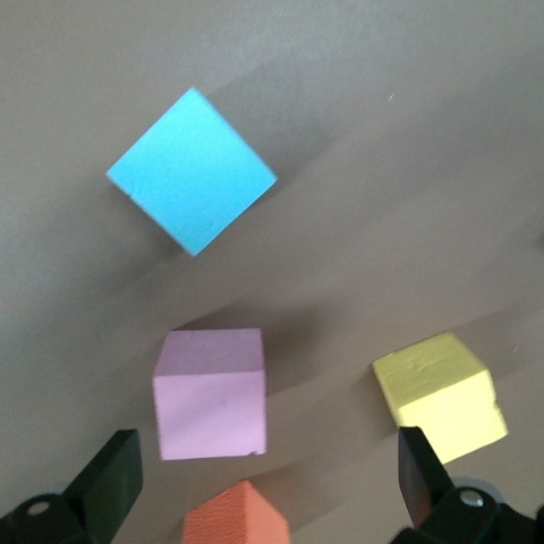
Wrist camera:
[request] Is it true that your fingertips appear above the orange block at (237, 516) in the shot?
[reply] Yes.
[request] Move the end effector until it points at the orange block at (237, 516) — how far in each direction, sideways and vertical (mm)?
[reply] Just 34 millimeters to the left and 138 millimeters down.
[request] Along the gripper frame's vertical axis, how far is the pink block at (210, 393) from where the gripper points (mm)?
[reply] The TCP, moving up or down in gripper coordinates to center on the pink block at (210, 393), needs to go 21 millimeters down.
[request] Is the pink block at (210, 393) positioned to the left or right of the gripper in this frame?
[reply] Pretty sure it's left.
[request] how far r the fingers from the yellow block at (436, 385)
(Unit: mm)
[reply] About 155 millimeters.
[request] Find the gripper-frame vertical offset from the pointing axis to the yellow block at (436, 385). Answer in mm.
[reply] The TCP, moving up or down in the gripper frame to center on the yellow block at (436, 385), needs to go 26 millimeters down.
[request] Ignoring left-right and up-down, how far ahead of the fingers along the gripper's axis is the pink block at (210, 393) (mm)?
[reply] 90 millimeters in the pointing direction.
